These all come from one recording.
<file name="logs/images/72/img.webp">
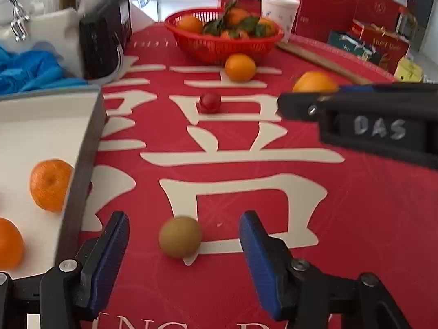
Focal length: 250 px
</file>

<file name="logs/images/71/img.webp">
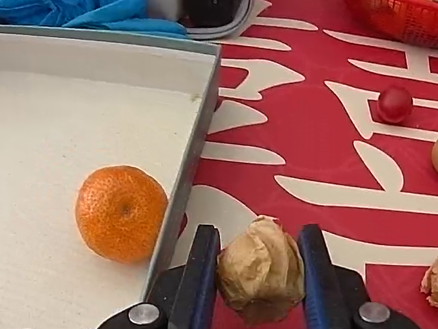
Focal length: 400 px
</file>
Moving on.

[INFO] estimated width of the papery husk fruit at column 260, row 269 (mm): 26
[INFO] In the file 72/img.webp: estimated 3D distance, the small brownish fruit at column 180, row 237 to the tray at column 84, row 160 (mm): 87
